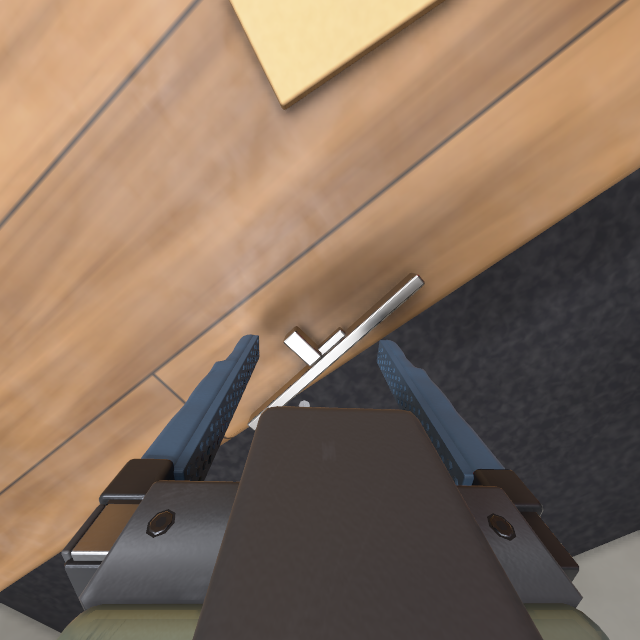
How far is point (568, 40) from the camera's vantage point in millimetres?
140

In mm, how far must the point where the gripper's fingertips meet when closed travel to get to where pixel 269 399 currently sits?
76

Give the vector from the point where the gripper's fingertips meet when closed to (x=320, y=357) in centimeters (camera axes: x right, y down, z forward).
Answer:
(0.1, 0.9, 1.9)

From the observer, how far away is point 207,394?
0.100m

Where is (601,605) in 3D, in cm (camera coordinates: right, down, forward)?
(144.5, 146.5, 125.9)

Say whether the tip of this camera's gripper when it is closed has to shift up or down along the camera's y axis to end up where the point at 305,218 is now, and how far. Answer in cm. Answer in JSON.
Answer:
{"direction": "up", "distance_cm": 8.9}

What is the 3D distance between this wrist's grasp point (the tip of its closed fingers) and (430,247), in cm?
10.7

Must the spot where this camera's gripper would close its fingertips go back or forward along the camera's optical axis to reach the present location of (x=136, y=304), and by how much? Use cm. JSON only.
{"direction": "forward", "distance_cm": 1.9}

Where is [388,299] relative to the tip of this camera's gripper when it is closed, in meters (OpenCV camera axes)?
(0.049, -0.034, 0.006)

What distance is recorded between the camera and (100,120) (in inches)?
5.92

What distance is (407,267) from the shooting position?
179mm

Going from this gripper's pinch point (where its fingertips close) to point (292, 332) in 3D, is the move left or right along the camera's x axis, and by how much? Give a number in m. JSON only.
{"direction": "left", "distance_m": 0.020}

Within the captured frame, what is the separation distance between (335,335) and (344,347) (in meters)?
0.011

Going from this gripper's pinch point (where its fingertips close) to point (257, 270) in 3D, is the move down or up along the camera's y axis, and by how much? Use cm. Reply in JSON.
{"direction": "up", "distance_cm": 5.6}

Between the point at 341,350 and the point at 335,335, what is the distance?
0.48 inches

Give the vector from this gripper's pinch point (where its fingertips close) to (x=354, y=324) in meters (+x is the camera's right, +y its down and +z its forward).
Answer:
(0.027, -0.016, 0.019)

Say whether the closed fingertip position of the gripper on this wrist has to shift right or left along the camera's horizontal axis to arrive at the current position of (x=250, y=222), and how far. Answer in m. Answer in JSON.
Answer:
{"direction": "left", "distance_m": 0.047}

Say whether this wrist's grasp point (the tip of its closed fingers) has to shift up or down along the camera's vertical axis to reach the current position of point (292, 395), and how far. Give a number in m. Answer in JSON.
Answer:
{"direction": "down", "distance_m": 0.041}

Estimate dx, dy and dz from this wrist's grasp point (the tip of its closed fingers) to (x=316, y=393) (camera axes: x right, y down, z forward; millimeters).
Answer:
(-15, 302, 907)

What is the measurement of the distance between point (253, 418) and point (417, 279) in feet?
0.551
